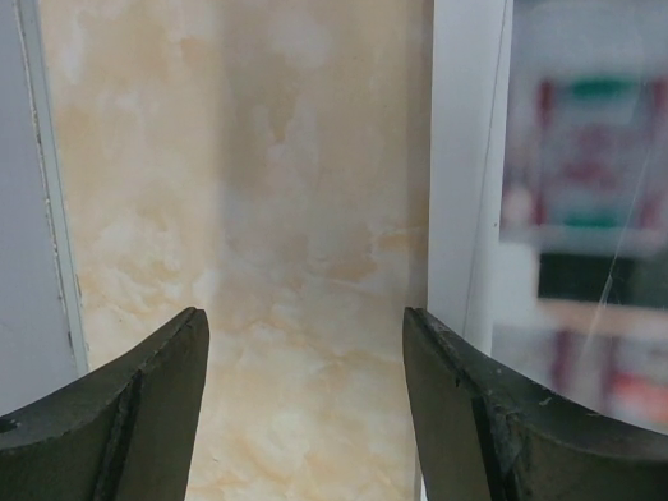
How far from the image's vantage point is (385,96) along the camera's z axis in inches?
5.43

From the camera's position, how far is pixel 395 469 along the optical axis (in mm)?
170

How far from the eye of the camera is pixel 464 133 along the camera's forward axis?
0.440 feet

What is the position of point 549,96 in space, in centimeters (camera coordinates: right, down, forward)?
(4.7, -3.4, 12.4)

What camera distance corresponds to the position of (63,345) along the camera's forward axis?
26.8cm

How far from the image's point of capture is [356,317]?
15.9 cm

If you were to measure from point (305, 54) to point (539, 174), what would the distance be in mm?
65

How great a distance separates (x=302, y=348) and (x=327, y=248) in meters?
0.034

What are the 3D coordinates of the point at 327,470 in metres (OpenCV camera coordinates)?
(-0.002, 0.072, 0.179)

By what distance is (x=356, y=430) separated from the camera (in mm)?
171

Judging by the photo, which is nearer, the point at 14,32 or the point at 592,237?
the point at 592,237

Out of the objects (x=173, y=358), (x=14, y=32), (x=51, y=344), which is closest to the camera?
(x=173, y=358)

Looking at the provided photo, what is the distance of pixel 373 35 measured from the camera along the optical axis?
13.4 centimetres

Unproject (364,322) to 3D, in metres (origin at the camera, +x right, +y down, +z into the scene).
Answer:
(0.008, 0.021, 0.159)

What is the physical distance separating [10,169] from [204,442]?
14.1 centimetres

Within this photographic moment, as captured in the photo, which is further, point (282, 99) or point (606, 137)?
point (282, 99)

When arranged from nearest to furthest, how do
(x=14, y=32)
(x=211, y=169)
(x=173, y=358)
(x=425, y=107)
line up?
(x=173, y=358), (x=425, y=107), (x=211, y=169), (x=14, y=32)

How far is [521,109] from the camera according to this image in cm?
12.6

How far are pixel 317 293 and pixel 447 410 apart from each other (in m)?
0.066

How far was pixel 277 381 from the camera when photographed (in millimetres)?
176

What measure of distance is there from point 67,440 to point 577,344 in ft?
0.375

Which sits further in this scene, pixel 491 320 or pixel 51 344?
pixel 51 344

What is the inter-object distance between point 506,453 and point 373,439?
0.333 feet
